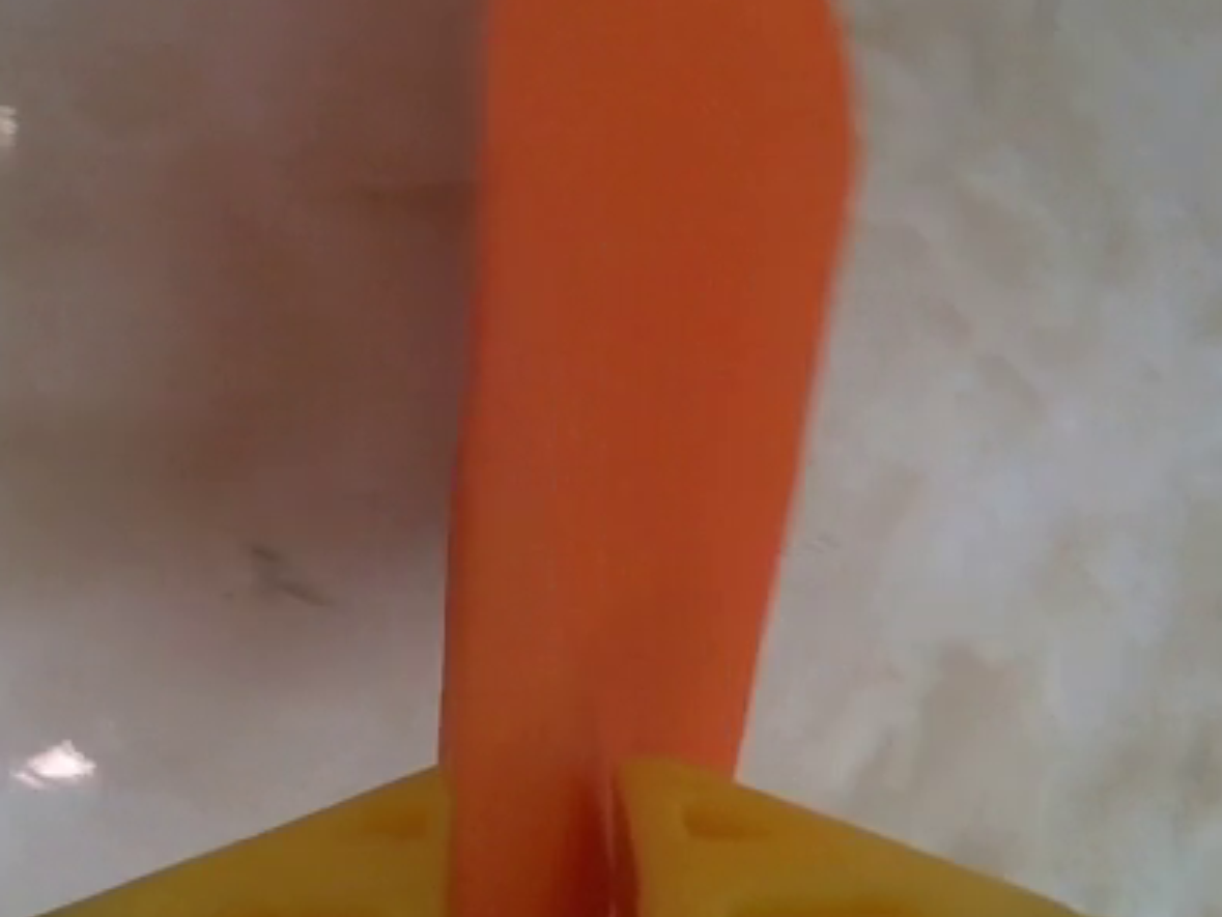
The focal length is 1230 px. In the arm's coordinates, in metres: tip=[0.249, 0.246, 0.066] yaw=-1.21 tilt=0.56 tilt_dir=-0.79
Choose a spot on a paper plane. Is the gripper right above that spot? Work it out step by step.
Paper plane: pixel (648, 219)
Spot straight below the gripper: (309, 556)
Offset right in the picture ≈ 0.047 m
Offset up in the picture ≈ 0.037 m
Picture right, in the arm's axes = (cos(yaw), sin(yaw)) = (cos(-1.21), sin(-1.21)) = (0.353, -0.936)
Picture up, in the arm's axes = (-sin(yaw), cos(yaw)) = (0.936, 0.353)
Move = offset right * picture right + offset up * picture up = 0.047 * (0.353, -0.936) + 0.037 * (0.936, 0.353) = (0.051, -0.031) m
New position = tip + move = (0.249, 0.246) + (0.051, -0.031) = (0.300, 0.215) m
Length of the move = sqrt(0.051^2 + (-0.031)^2) = 0.060 m
Lined up (within 0.02 m)? 0.060 >= 0.02, so no
